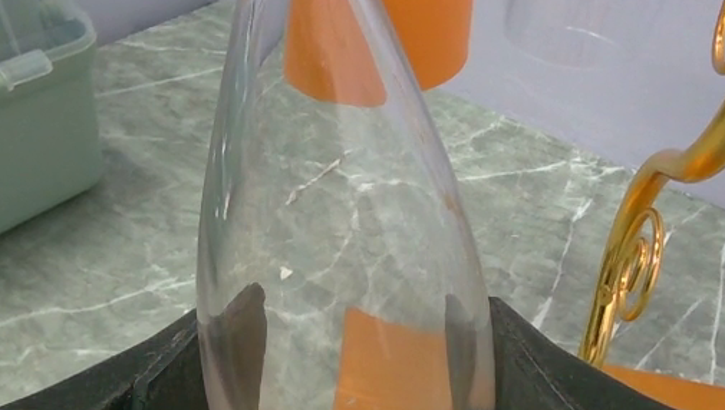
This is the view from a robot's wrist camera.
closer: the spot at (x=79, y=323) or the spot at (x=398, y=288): The spot at (x=398, y=288)
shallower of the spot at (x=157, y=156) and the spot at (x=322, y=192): The spot at (x=322, y=192)
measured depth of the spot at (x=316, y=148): 122 millimetres
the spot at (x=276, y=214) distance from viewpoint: 120 millimetres
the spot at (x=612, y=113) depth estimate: 478 millimetres
